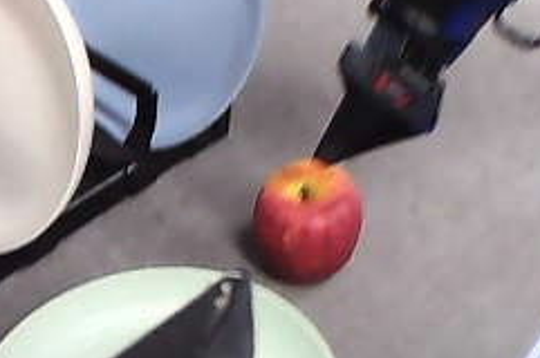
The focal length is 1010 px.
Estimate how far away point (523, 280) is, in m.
0.711
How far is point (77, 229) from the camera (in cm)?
67.8
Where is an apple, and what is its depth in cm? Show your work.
Pixel: (308, 204)
Opposite edges: (308, 159), (308, 283)
Size in the image = 283 - 159 = 124 px
True size ~ 7.9 cm
Depth = focal length * true size / size in the image = 1010 * 7.9 / 124 = 64.3 cm
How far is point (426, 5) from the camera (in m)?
0.606
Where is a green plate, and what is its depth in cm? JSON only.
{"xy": [79, 330], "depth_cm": 60.3}
